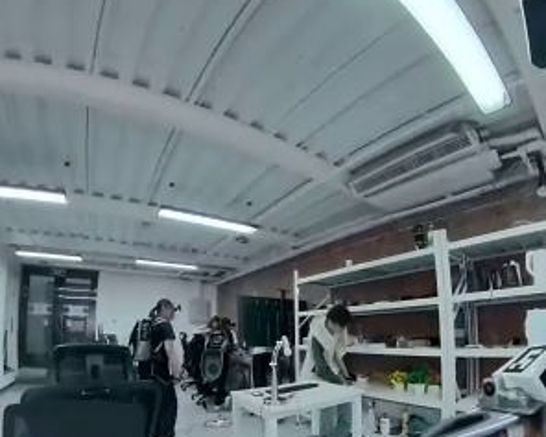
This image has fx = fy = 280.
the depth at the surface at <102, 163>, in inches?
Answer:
Estimated at 114.6 in.
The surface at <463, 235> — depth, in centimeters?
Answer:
I'd estimate 245.8 cm.
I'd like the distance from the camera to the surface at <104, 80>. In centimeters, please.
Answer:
Around 190.7 cm.
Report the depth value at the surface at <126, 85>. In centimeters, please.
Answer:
It's 198.4 cm away.
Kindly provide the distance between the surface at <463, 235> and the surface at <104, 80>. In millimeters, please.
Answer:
Looks like 3352 mm.
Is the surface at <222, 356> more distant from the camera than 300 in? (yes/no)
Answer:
No
